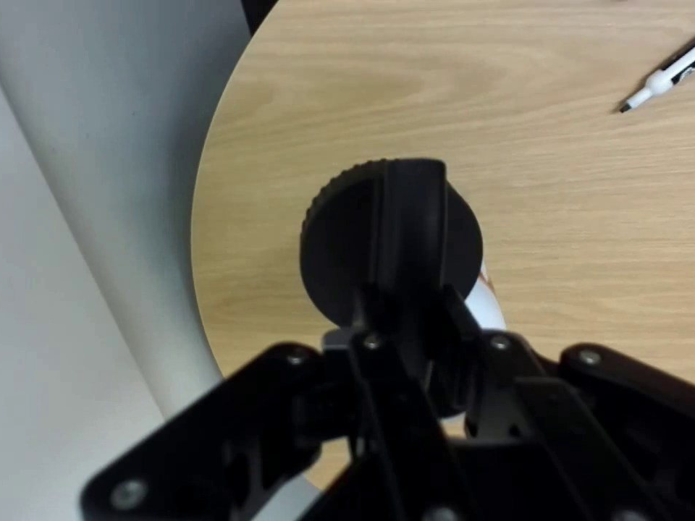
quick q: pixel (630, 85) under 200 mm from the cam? No
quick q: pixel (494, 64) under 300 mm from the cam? No
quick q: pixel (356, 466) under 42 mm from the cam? No
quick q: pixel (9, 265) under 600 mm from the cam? Yes
